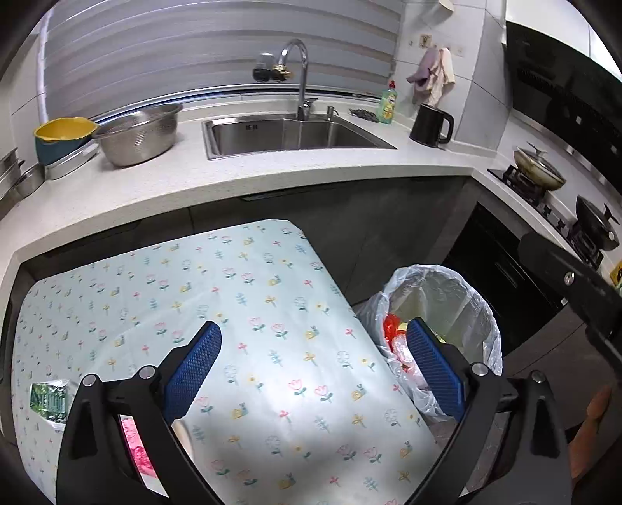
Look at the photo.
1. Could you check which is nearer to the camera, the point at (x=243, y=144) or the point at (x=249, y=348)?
the point at (x=249, y=348)
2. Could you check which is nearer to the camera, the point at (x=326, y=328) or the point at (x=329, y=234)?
the point at (x=326, y=328)
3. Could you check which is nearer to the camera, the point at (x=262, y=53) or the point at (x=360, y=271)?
the point at (x=262, y=53)
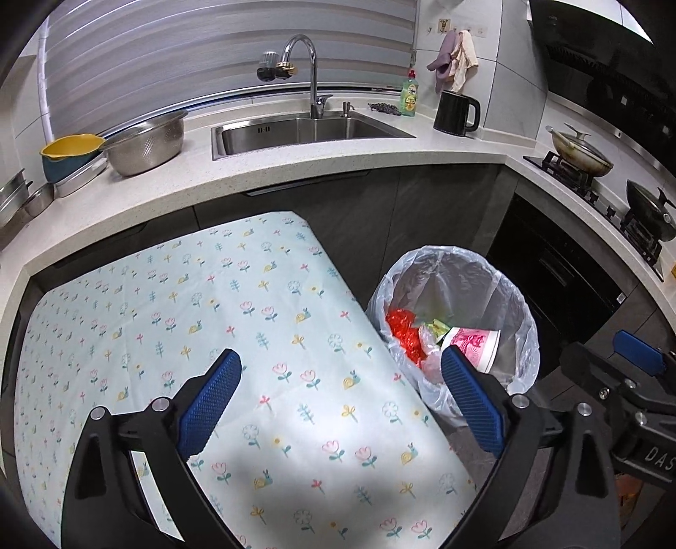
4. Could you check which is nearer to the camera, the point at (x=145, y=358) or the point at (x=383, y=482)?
the point at (x=383, y=482)
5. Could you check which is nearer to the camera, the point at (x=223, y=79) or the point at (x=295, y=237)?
the point at (x=295, y=237)
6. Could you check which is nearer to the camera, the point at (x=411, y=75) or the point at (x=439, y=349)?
the point at (x=439, y=349)
